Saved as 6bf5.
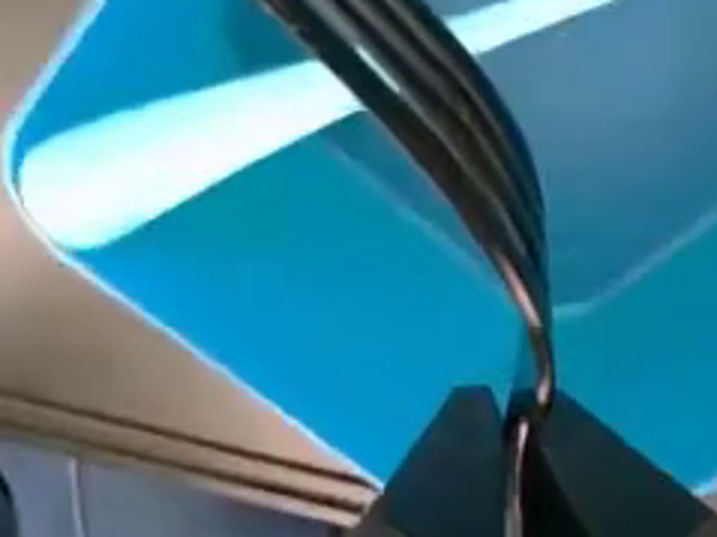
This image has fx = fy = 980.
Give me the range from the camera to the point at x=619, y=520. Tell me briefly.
0.071 m, roughly.
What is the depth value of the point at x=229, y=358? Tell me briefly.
About 0.172 m.
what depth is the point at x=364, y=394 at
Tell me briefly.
Estimated at 0.186 m.
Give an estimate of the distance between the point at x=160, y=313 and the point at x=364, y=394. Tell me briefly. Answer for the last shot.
Roughly 0.042 m.
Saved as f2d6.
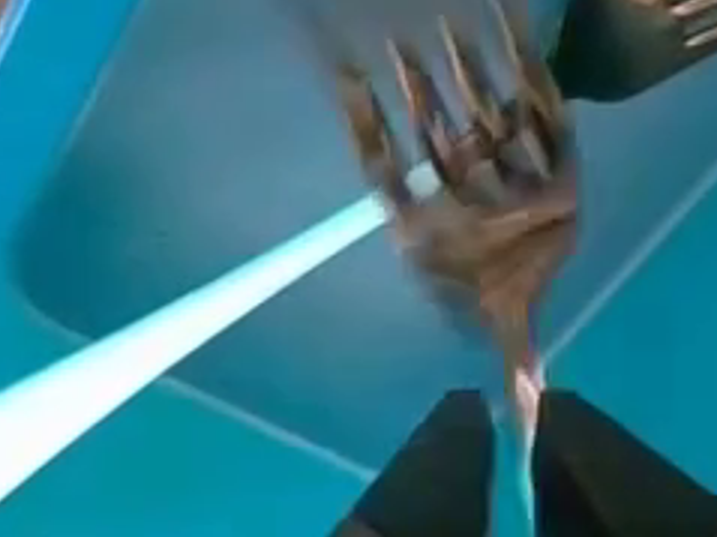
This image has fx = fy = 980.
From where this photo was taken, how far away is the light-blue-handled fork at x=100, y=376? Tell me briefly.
Somewhere near 0.156 m.
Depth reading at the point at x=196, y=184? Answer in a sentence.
It's roughly 0.193 m from the lens.
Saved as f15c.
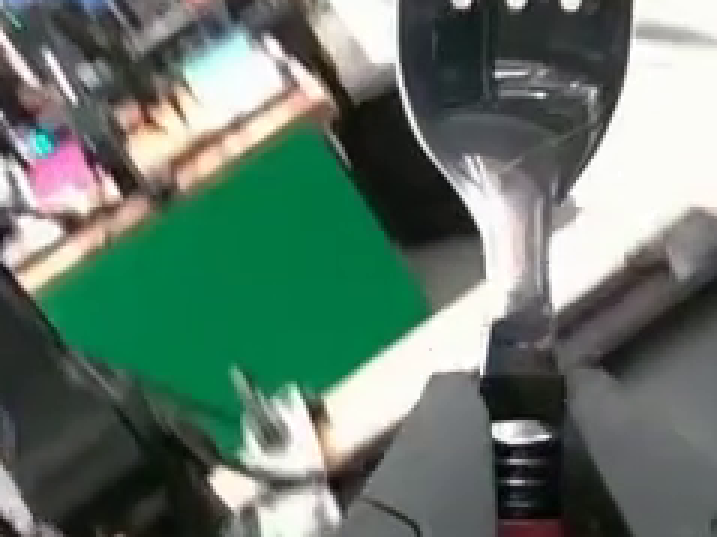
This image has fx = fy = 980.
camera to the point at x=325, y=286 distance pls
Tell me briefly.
Looks like 1.831 m.
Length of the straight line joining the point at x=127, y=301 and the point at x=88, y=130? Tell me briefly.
Best guess: 0.376 m.
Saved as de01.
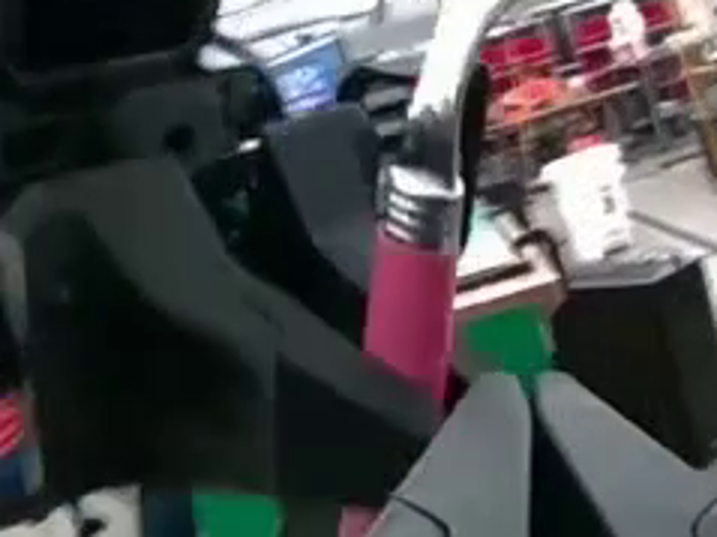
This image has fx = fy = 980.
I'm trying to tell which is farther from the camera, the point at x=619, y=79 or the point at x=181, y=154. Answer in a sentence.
The farther one is the point at x=619, y=79.
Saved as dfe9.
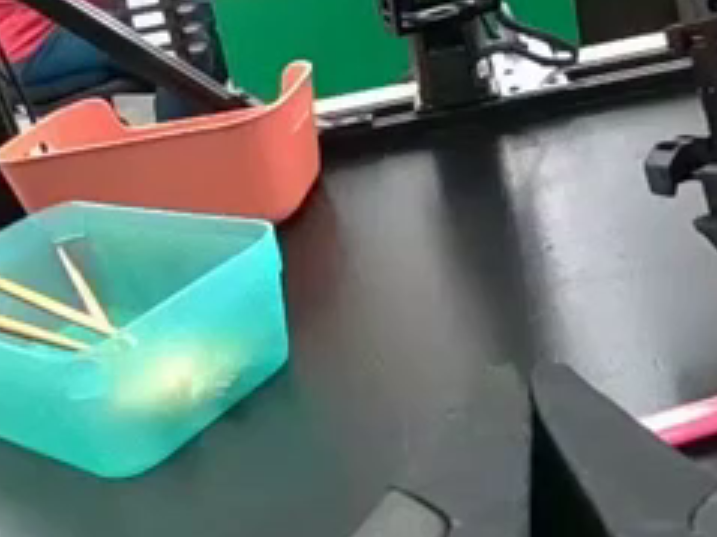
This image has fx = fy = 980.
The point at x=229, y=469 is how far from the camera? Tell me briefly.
About 0.409 m.
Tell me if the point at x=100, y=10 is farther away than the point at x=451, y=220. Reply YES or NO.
YES.
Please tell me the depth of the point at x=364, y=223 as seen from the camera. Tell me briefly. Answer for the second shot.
Approximately 0.158 m.
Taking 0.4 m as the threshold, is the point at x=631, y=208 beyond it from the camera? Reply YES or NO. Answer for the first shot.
NO.
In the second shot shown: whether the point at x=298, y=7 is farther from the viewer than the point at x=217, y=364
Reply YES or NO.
NO.
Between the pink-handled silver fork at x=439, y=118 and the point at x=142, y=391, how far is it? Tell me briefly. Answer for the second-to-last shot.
About 0.074 m apart.
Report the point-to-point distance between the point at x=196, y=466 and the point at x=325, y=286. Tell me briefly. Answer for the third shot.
Approximately 1.269 m.
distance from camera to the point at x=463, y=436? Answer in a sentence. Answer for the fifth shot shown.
That's 0.087 m.
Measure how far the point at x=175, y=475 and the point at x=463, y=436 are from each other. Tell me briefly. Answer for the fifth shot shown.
Around 0.348 m, point to point.
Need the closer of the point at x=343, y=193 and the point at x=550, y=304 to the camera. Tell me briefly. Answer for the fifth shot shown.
Looks like the point at x=550, y=304.
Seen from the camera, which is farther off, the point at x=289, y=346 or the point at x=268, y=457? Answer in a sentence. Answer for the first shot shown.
The point at x=268, y=457 is the more distant one.
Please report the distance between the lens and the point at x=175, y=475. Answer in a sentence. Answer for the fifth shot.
Its depth is about 0.417 m.
